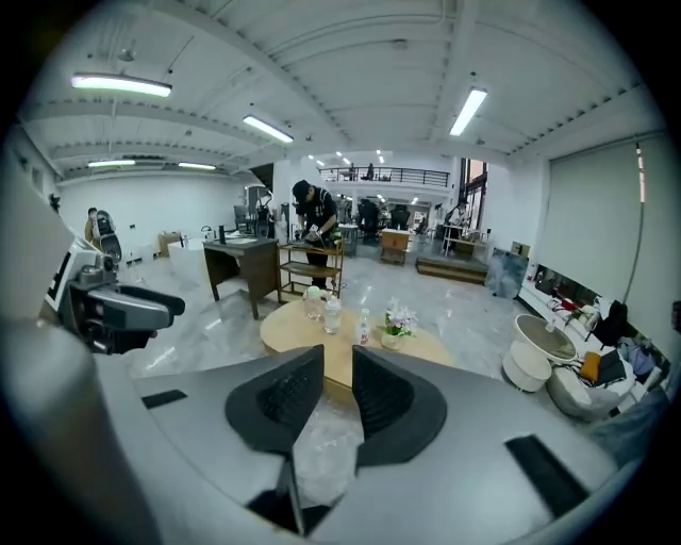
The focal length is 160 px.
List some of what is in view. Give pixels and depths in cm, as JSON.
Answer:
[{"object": "narrow slit", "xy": [338, 378], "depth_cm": 55.3}]

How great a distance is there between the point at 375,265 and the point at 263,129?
342.9 cm

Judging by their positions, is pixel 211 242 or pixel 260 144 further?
pixel 260 144

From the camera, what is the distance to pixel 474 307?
6.150 ft

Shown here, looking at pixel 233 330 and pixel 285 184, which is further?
pixel 285 184

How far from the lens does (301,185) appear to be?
1.38m

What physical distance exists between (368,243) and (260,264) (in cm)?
332.4

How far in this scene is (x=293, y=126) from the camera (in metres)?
2.54

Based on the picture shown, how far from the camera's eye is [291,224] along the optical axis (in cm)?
429.5

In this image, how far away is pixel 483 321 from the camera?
60.53 inches

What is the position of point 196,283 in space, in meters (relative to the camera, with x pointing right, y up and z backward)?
(-2.332, -0.250, -2.088)

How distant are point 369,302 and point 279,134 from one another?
10.800ft

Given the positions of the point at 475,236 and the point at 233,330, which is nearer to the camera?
the point at 233,330

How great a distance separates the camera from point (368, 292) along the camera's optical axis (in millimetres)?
2278

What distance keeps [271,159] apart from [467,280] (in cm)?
573.1

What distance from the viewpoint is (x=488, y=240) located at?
9.967 ft

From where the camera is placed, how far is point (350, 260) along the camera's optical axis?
375.6cm

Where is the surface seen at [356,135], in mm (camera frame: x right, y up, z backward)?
(369, 2928, -2952)
